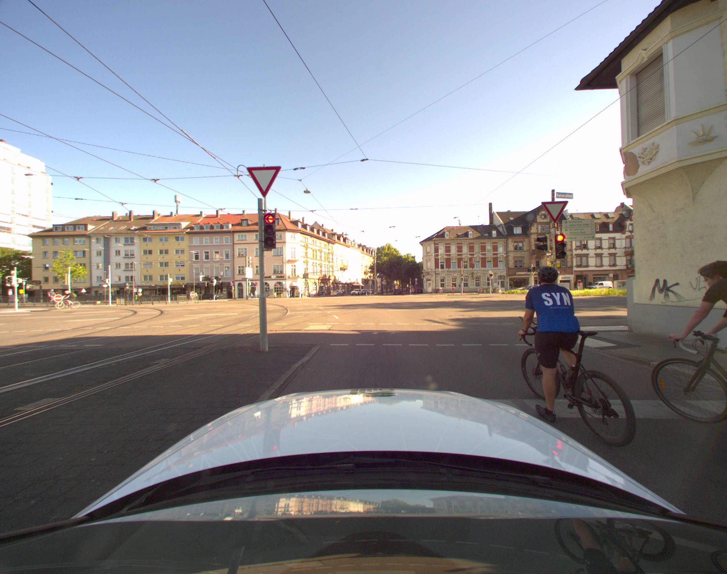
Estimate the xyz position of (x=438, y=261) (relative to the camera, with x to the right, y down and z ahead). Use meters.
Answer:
(14.87, -4.95, 57.51)

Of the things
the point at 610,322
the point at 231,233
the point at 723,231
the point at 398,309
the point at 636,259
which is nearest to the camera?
the point at 723,231

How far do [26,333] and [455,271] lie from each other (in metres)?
56.6

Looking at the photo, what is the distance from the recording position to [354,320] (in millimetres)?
11594

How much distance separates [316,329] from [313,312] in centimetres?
683

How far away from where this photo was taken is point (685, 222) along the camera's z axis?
630 centimetres

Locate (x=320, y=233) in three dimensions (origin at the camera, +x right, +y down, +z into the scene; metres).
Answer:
(-12.80, -13.85, 72.90)

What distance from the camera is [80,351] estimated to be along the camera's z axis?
6578mm

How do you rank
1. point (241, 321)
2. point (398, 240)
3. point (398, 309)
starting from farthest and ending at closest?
1. point (398, 240)
2. point (398, 309)
3. point (241, 321)

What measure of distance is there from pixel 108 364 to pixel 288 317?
8060mm

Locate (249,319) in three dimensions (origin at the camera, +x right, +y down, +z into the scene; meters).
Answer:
(-5.52, 1.59, 12.64)

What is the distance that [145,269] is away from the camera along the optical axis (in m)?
58.4

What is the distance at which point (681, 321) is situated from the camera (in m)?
2.96

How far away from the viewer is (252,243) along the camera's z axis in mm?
58166

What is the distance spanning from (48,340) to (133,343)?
135 inches

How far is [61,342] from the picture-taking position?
787cm

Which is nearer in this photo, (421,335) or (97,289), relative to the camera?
(421,335)

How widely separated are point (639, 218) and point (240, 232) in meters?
62.3

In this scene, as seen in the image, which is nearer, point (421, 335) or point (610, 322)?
point (421, 335)

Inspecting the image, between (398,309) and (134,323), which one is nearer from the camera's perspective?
(134,323)

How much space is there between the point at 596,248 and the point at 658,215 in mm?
64440

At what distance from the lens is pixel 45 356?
617cm

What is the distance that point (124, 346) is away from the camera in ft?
23.3
